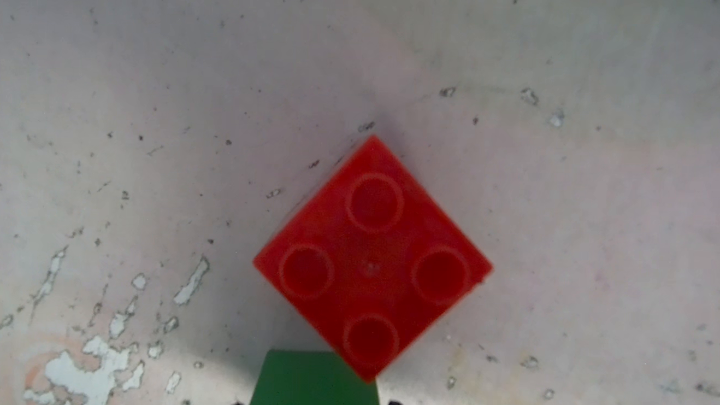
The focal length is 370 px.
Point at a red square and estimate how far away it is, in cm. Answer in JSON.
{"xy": [372, 262], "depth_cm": 6.7}
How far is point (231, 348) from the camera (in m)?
0.11
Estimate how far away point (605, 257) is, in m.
0.10
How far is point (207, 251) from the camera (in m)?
0.11
